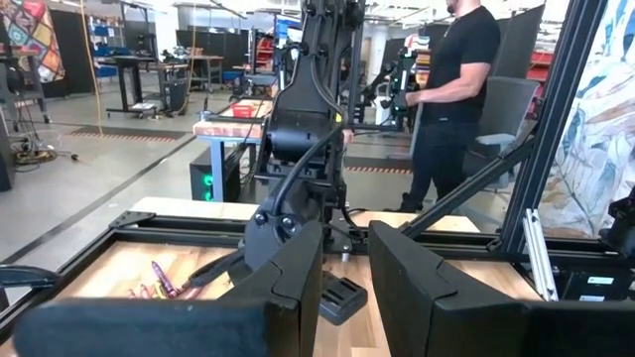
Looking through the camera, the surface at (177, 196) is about 9.0 ft away.
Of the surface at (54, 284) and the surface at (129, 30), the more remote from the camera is the surface at (129, 30).
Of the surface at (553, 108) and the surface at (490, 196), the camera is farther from the surface at (490, 196).
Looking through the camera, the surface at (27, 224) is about 7.2 ft away.
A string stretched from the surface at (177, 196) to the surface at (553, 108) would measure 9.1 ft.
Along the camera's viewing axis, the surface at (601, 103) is 6.6 ft out.
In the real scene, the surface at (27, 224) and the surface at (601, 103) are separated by 12.7 ft, point to point.
